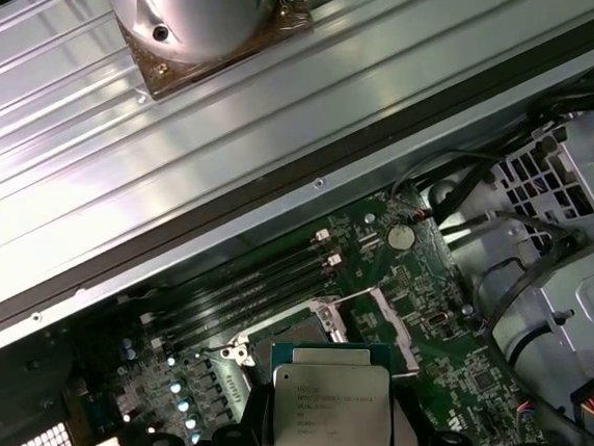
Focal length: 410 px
Between the surface at (579,180) and the surface at (453,88), the one that comes first in depth is the surface at (453,88).
Along the camera's viewing axis, the surface at (249,164) is 14.1 inches out.
From the viewpoint of this photo, the surface at (192,231) is 7.0 inches away.
Measured from the camera, the surface at (277,195) is 7.0 inches away.
The surface at (249,164) lies at a distance from the surface at (277,195) of about 7.4 inches.
